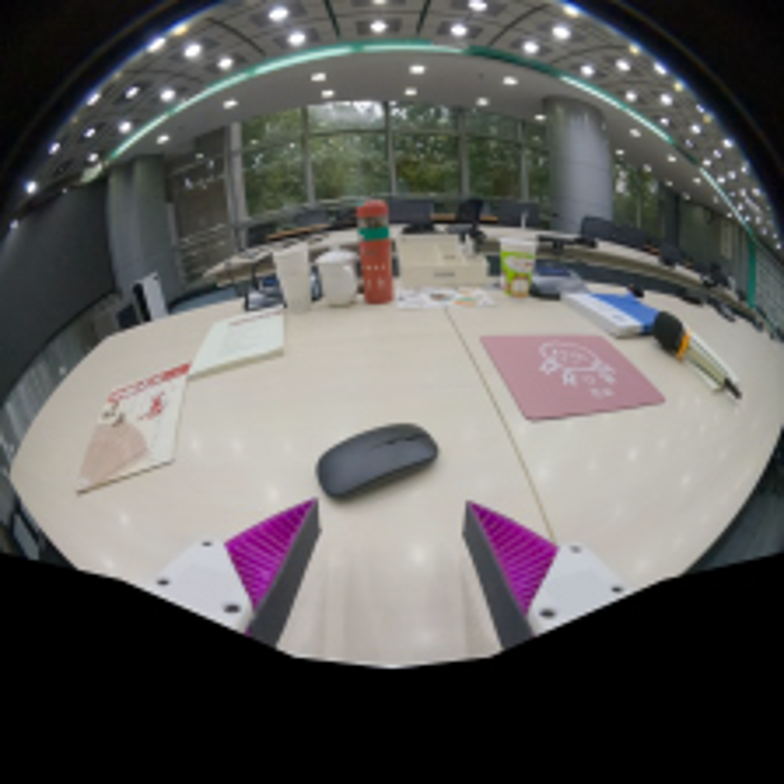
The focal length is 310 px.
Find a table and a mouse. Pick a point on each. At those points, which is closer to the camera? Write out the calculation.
Table: at (351, 379), depth ≈ 40.5 cm
Mouse: at (376, 460), depth ≈ 25.5 cm
Compare the depths: 25.5 < 40.5
Closer: mouse
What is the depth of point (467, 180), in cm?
441.8
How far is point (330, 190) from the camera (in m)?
4.280
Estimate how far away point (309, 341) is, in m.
0.517
